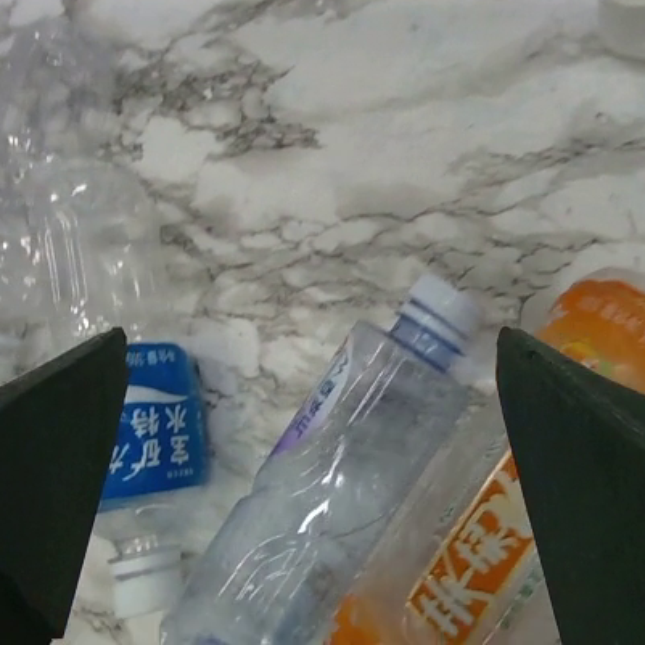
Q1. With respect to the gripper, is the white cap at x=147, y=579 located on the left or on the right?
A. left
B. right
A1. A. left

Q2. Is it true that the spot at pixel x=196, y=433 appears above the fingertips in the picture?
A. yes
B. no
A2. B. no

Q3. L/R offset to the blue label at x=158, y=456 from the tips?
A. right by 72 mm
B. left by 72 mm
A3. B. left by 72 mm

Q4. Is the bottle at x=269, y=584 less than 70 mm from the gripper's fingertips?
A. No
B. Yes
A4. A. No

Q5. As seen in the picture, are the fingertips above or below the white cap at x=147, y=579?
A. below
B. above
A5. B. above

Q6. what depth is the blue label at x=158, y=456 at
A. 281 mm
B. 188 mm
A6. A. 281 mm

